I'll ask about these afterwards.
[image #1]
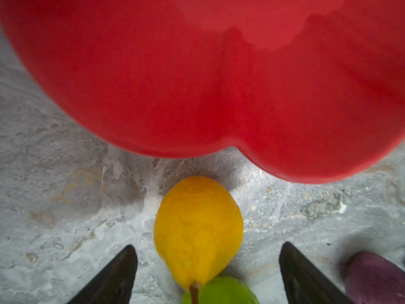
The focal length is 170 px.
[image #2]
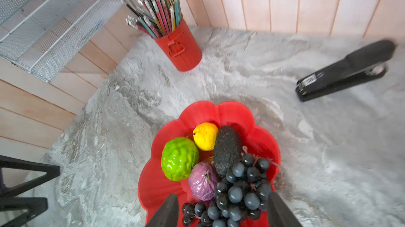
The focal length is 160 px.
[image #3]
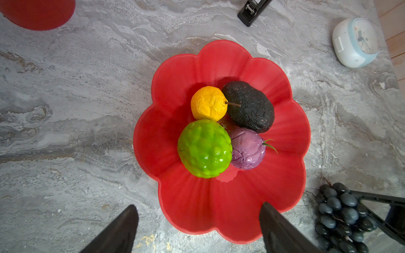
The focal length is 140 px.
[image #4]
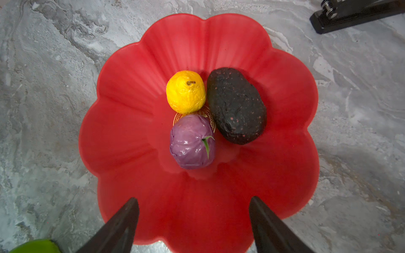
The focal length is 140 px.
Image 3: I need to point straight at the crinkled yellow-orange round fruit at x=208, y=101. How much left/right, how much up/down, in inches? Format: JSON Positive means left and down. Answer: {"left_in": -0.6, "down_in": -1.3}
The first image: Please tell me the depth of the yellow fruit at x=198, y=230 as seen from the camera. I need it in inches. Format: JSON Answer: {"estimate_in": 3.1}
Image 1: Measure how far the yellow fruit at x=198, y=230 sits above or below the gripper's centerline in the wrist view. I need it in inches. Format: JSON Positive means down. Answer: {"down_in": -0.9}
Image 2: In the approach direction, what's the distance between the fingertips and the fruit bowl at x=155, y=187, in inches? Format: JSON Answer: {"estimate_in": 6.0}
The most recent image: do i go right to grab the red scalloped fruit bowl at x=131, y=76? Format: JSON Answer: {"estimate": false}
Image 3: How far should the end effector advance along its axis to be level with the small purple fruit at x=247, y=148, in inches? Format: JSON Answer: {"estimate_in": 3.8}
